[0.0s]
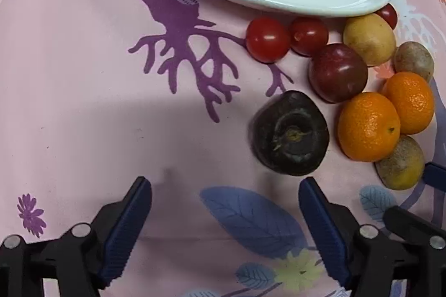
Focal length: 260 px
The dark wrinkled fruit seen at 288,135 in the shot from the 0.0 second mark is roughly 2 inches across.
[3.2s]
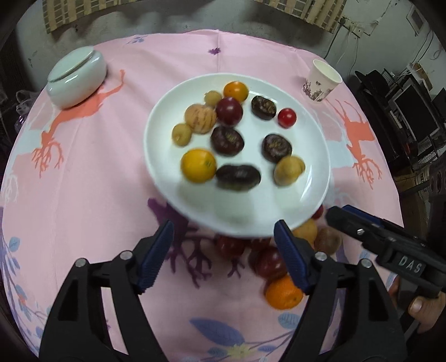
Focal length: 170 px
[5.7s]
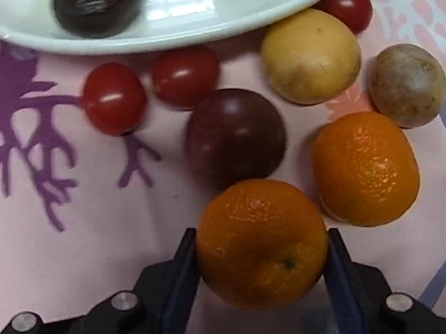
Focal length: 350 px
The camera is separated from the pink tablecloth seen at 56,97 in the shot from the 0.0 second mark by 6 inches.
